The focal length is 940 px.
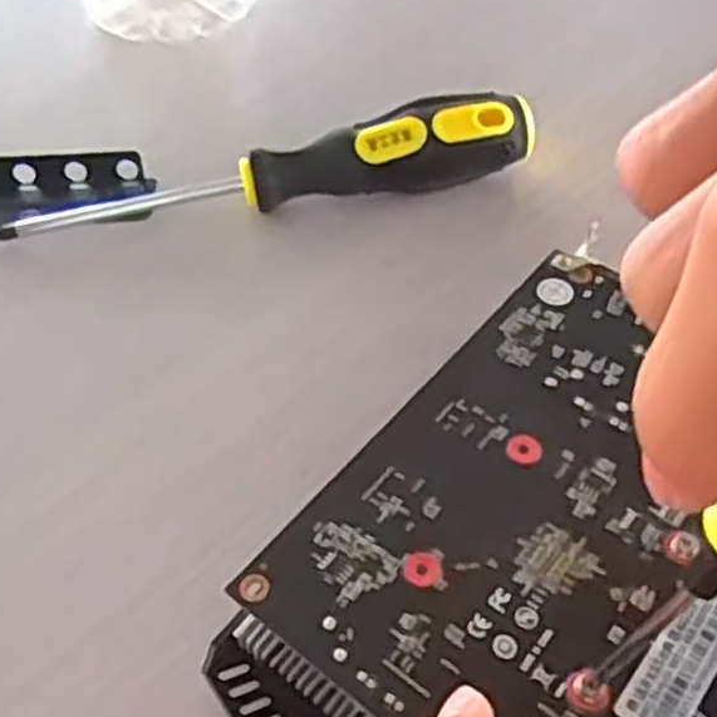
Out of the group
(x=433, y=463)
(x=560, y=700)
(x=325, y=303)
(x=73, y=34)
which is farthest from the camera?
(x=73, y=34)

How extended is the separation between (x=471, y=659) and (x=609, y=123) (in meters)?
0.267

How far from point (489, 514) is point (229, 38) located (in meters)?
0.294

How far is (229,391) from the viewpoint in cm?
30.2

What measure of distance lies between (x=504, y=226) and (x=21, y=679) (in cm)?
22.1

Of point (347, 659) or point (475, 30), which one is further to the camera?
point (475, 30)

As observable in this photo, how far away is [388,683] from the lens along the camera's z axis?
0.202 metres

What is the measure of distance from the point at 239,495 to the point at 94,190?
15.6 centimetres

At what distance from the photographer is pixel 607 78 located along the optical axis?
424mm

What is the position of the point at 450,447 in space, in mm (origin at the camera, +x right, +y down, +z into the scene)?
(23, 23, 241)

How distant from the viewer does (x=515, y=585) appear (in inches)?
8.54

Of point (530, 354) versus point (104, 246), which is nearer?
point (530, 354)

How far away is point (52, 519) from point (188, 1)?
0.278 meters

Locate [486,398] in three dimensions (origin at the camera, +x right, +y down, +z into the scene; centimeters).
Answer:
(3.4, 1.1, 25.2)

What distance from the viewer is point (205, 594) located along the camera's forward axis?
0.255 metres

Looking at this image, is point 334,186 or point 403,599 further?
point 334,186

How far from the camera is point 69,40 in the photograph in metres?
0.428

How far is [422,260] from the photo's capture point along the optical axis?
0.338 m

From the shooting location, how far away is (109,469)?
0.916 ft

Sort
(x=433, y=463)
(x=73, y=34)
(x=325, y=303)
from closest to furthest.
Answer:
(x=433, y=463) < (x=325, y=303) < (x=73, y=34)

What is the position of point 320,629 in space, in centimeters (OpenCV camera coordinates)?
(-0.8, 6.0, 21.0)

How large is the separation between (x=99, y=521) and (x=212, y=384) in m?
0.060

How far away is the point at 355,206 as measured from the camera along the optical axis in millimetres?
353
